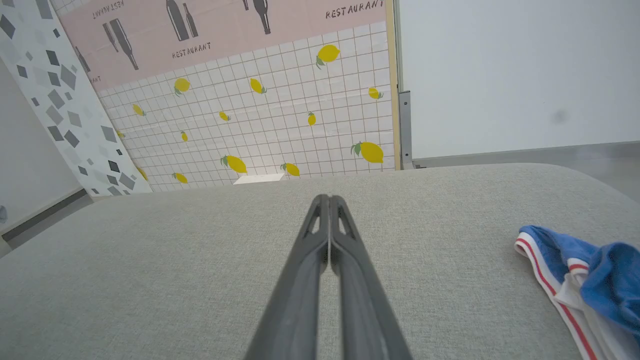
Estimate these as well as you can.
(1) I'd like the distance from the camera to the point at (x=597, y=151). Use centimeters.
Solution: 92.2 cm
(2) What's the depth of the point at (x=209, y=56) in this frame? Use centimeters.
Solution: 88.2 cm
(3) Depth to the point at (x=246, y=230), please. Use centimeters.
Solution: 34.6 cm
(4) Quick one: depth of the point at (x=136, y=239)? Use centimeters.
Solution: 38.4 cm
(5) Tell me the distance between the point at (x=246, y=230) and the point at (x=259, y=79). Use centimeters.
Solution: 69.9 cm
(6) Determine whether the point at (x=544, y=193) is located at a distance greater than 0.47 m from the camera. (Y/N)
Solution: N
